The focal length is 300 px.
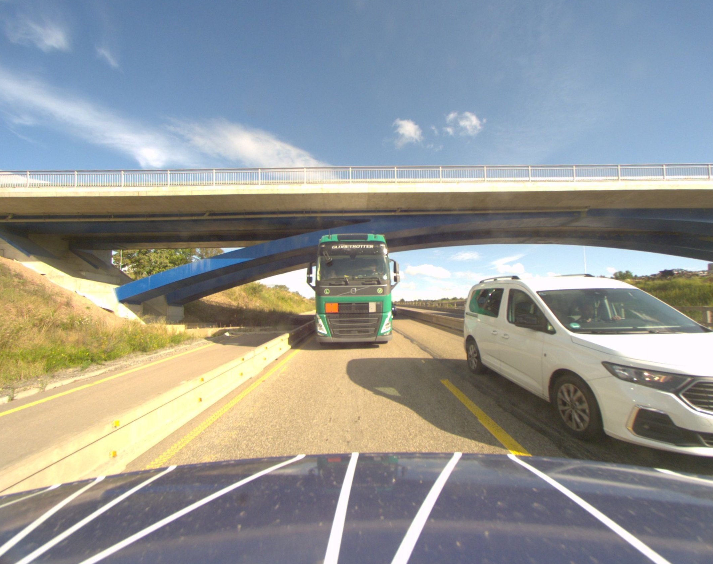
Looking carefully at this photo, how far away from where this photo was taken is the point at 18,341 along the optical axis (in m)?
6.98

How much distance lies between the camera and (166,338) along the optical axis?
455 inches

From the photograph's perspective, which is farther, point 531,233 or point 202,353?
point 531,233

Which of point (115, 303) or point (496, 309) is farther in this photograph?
point (115, 303)

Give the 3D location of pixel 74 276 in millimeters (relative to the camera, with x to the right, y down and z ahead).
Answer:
(-18243, -301, 19657)

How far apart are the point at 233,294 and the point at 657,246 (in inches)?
1599

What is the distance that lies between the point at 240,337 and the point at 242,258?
254 inches

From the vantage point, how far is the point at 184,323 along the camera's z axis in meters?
23.4

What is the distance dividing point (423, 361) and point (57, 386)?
8.08 metres

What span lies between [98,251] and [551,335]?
33839mm

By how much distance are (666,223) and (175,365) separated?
28200 millimetres

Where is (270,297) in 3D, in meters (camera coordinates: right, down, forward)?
(-11.44, 2.22, 40.34)

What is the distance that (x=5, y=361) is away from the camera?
6316 mm

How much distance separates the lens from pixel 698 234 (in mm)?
21292

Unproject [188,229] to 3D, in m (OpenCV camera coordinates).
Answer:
(-11.10, -3.40, 20.23)

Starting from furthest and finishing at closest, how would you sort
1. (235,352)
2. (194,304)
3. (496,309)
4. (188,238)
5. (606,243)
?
(194,304), (606,243), (188,238), (235,352), (496,309)

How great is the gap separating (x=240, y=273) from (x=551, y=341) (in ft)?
75.5

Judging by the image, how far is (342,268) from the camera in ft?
35.9

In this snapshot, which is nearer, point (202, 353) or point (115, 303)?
point (202, 353)

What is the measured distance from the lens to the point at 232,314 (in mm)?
30214

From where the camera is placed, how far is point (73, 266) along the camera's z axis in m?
23.1

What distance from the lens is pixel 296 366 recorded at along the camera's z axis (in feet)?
25.1

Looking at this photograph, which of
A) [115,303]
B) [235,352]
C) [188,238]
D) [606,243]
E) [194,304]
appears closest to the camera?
[235,352]
